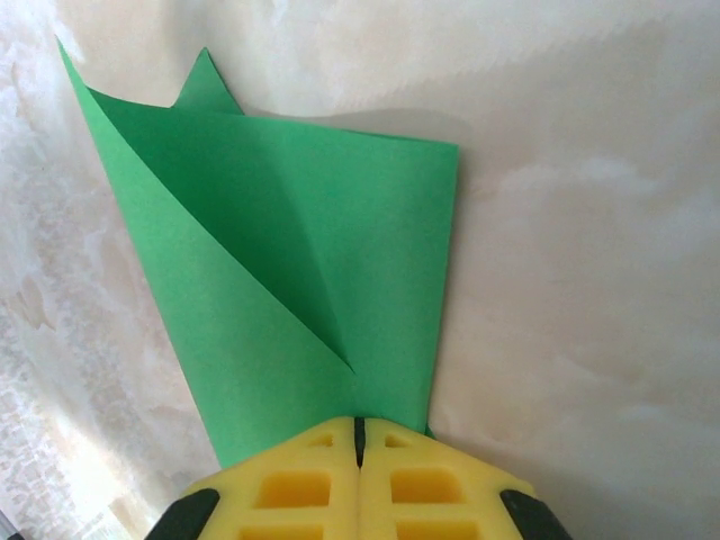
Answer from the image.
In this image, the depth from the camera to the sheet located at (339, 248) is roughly 3.1 in.
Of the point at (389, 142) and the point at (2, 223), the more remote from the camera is the point at (2, 223).
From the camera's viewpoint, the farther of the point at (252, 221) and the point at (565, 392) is the point at (252, 221).
